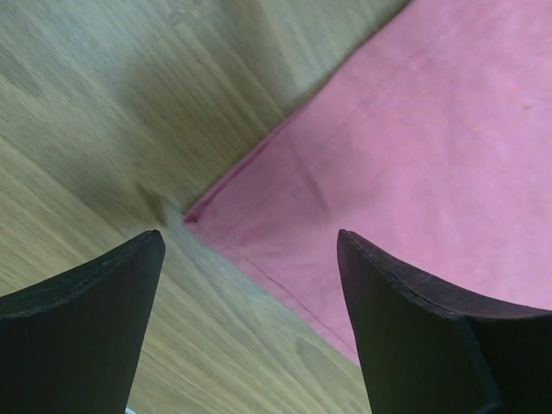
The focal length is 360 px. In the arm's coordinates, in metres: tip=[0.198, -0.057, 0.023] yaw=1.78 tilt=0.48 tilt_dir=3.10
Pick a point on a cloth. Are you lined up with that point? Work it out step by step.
Cloth: pixel (419, 153)
Where the gripper would land: (246, 222)
Offset right in the image ≈ 0.077 m
Offset up in the image ≈ 0.030 m
Image right, in the arm's axes = (cos(yaw), sin(yaw)) = (cos(1.78), sin(1.78)) = (-0.208, 0.978)
Image up, in the arm's axes = (-sin(yaw), cos(yaw)) = (-0.978, -0.208)
Move = offset right × image right + offset up × image up = 0.077 × (-0.208, 0.978) + 0.030 × (-0.978, -0.208) = (-0.045, 0.069) m
Target = tip + move = (0.198, -0.057) + (-0.045, 0.069) = (0.153, 0.012) m
Length of the move = √((-0.045)² + 0.069²) = 0.082 m
Lined up (within 0.02 m)? 0.082 ≥ 0.02, so no
